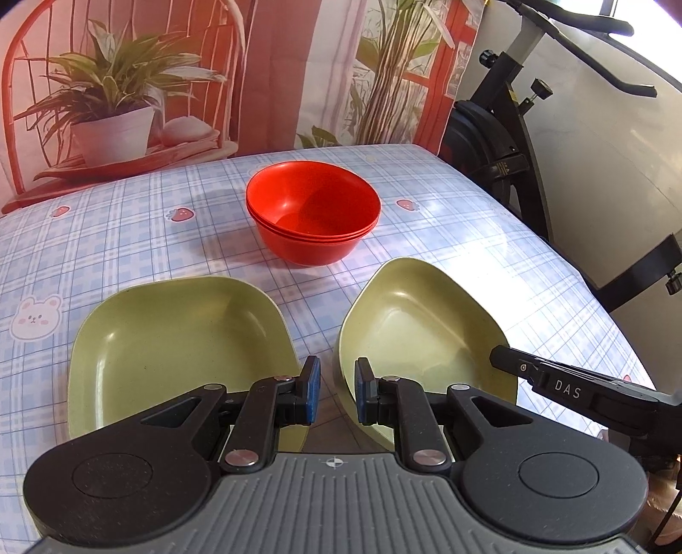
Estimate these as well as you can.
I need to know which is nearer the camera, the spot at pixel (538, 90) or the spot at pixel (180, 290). the spot at pixel (180, 290)
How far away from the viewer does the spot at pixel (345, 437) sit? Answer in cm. 18.7 centimeters
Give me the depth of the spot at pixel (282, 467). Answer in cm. 5.6 centimeters
